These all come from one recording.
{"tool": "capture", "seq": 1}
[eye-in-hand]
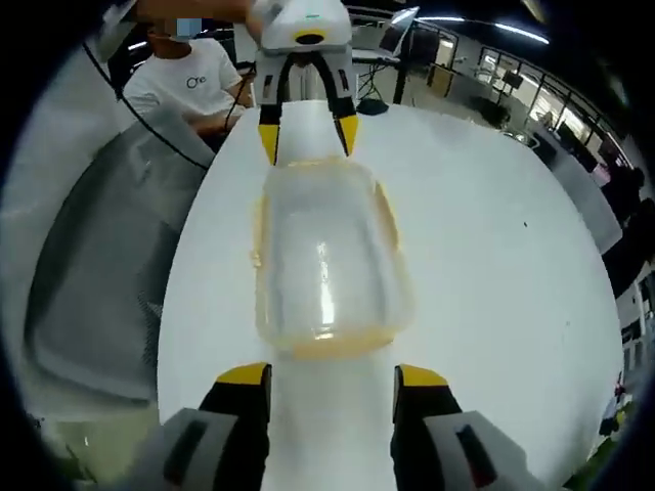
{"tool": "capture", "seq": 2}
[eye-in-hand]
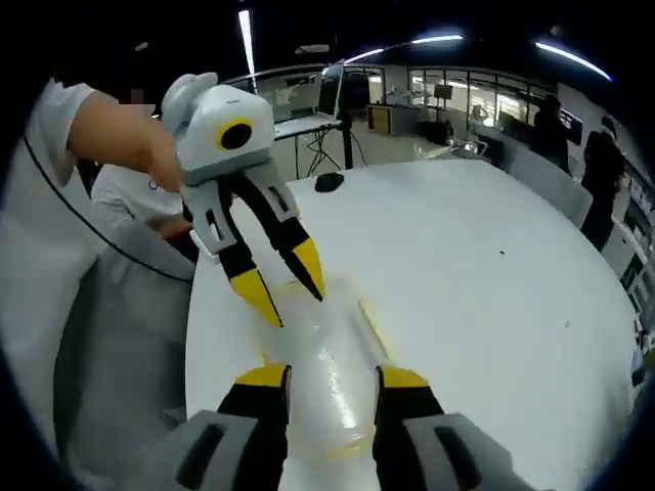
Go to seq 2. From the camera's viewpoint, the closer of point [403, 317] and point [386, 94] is point [403, 317].
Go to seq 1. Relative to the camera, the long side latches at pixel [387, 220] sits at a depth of 26.6 centimetres.
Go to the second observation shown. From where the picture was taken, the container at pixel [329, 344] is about 25.4 centimetres away.
